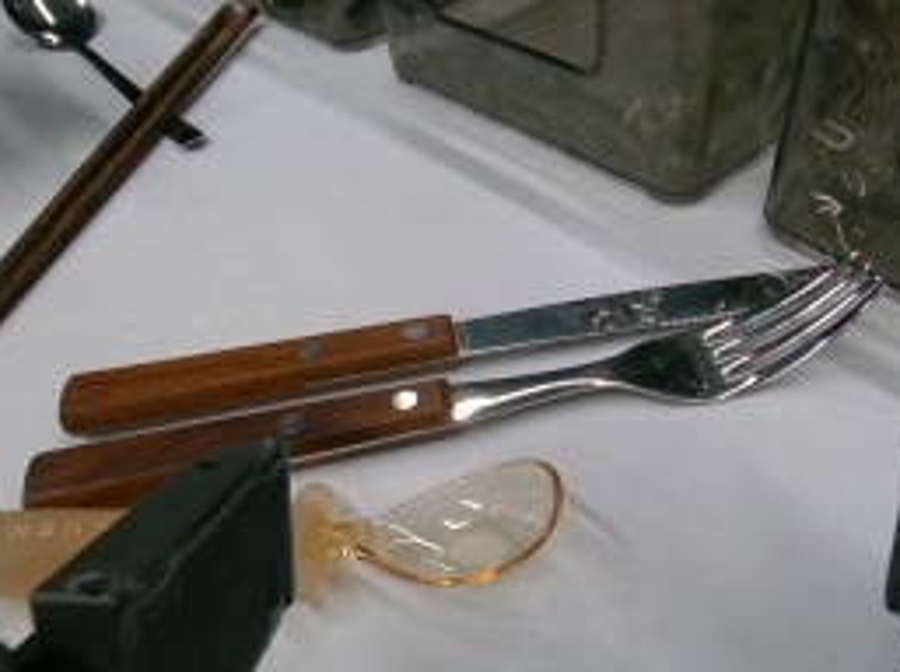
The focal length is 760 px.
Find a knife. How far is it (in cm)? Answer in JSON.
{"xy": [260, 376], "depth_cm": 18.4}
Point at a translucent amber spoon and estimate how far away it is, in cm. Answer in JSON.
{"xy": [471, 530], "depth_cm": 16.0}
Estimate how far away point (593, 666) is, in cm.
14.1
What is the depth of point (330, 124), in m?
0.284
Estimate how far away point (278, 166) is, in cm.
26.7
